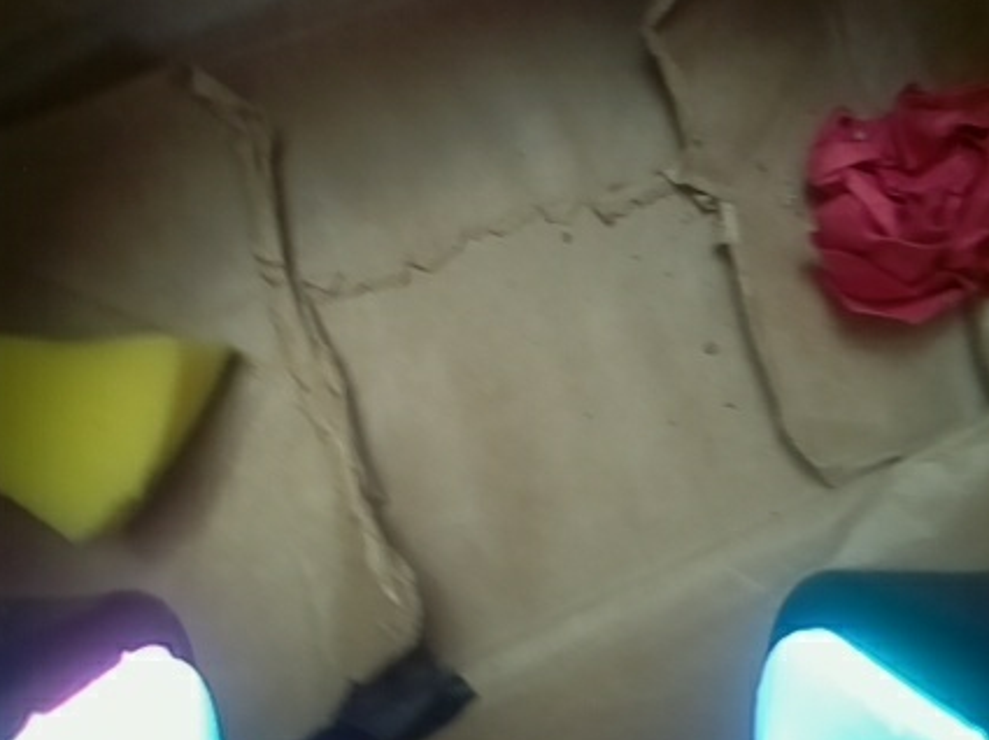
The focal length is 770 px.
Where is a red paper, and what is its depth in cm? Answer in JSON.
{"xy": [955, 198], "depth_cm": 16.9}
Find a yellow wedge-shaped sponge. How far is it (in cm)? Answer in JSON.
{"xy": [47, 424], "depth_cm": 16.6}
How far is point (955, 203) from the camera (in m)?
0.17
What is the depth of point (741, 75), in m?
0.20
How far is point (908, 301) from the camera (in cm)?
18.1
